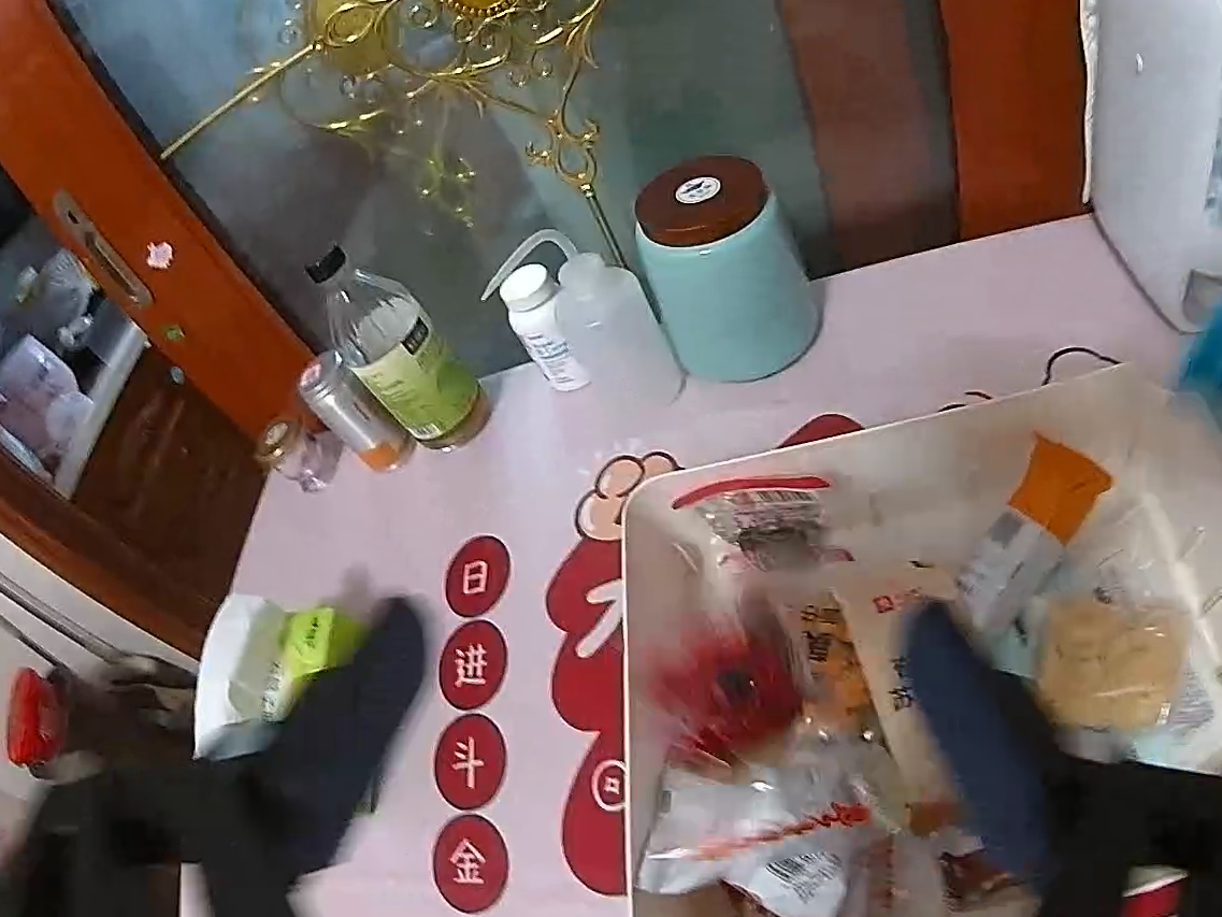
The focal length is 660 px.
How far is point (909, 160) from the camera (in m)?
0.49
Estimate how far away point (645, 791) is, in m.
0.26
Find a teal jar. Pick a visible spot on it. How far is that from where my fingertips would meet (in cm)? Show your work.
Where the fingertips would meet: pixel (657, 602), depth ≈ 13.1 cm
Teal jar: pixel (729, 283), depth ≈ 41.1 cm
Forward = object depth - fingertip depth = 41.1 - 13.1 = 28.0 cm
Right of the fingertips ≈ 4.5 cm
Down from the fingertips ≈ -12.7 cm
Straight-line distance = √(forward² + right² + down²) = √(28.0² + 4.5² + (-12.7)²) = 31.1 cm
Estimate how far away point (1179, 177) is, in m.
0.29
